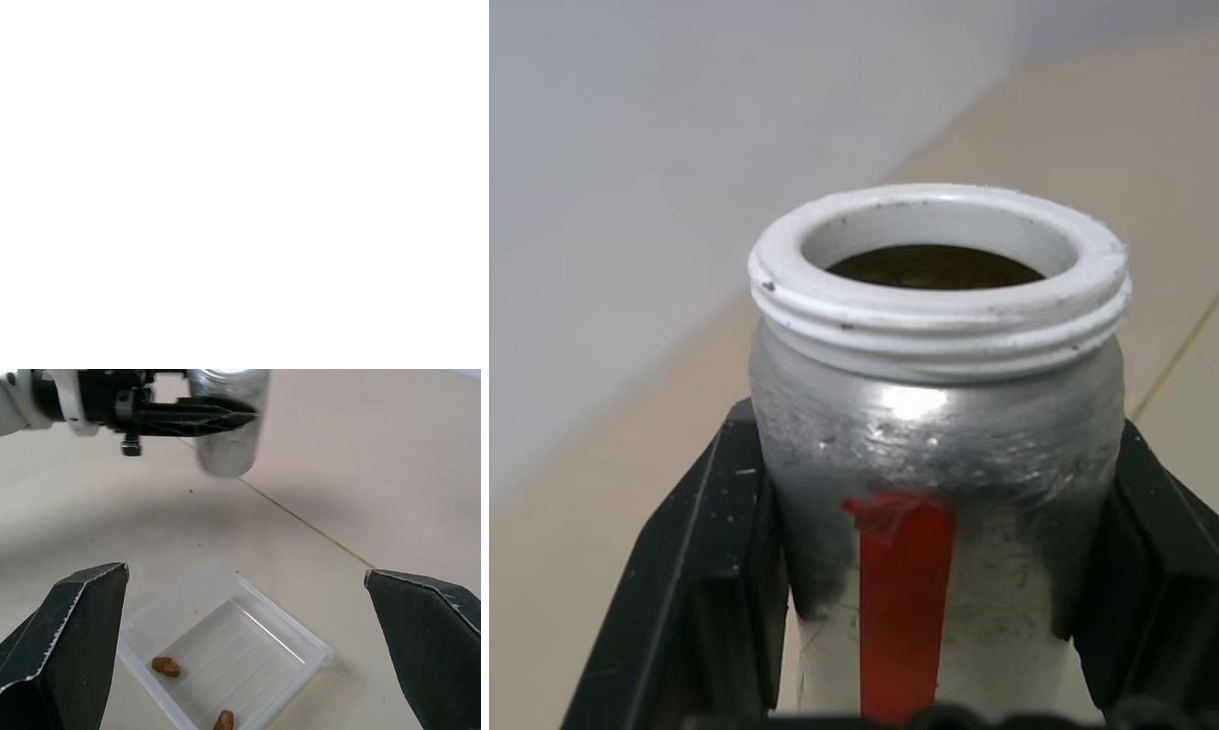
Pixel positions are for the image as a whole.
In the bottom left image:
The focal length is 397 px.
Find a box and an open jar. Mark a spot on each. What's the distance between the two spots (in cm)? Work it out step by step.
Box: at (228, 656), depth ~ 26.4 cm
Open jar: at (228, 392), depth ~ 22.8 cm
Offset across the image ~ 16.4 cm
Depth offset = 26.4 - 22.8 = 3.6 cm
Distance = sqrt(offset across the image**2 + depth offset**2) = sqrt(16.4**2 + 3.6**2) = 16.8 cm
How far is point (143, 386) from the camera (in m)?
0.23
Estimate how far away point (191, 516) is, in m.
0.36
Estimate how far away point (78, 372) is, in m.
0.22
